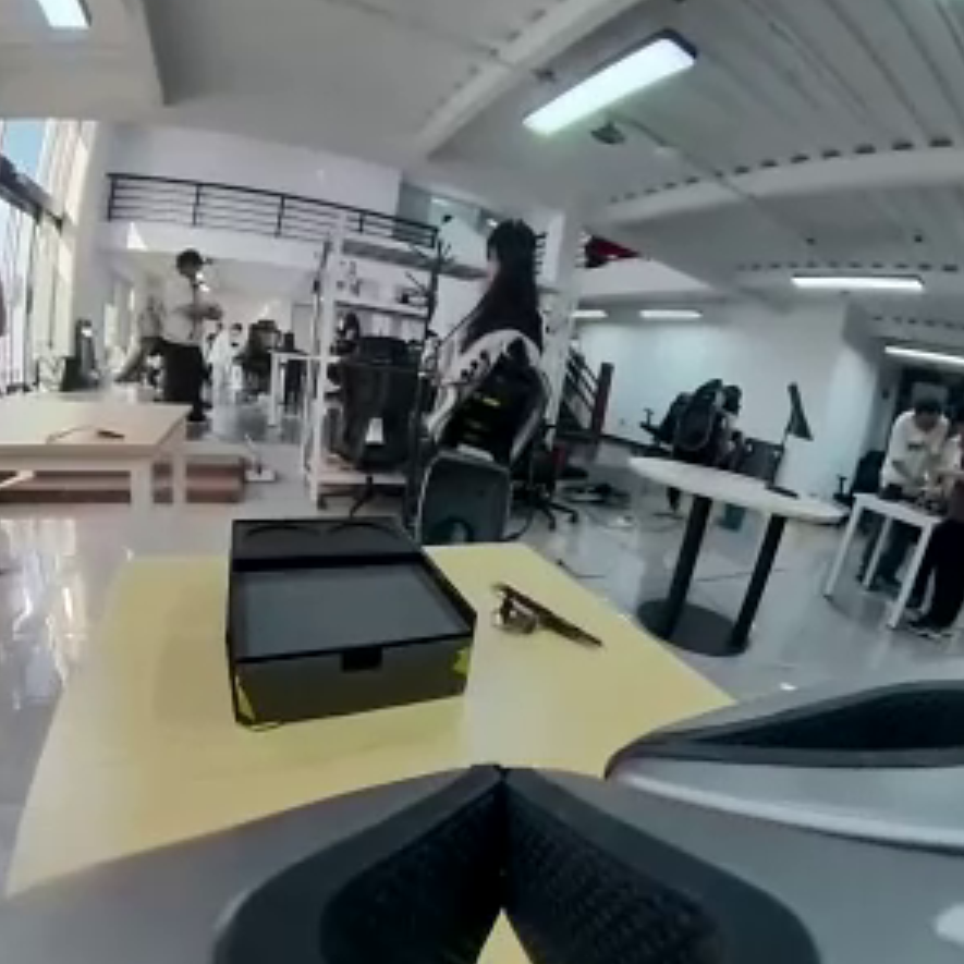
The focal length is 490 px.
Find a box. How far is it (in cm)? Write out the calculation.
Location: (338, 625)
Edge pixels: (227, 622), (475, 622)
Span in pixels = 475 − 227 = 248 px
Physical span ≈ 41.1 cm
Depth = focal length × physical span ÷ span in pixels = 490 × 41.1 ÷ 248 = 81.2 cm
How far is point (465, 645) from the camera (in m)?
0.80
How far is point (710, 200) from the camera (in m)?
5.74
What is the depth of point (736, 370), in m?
9.32
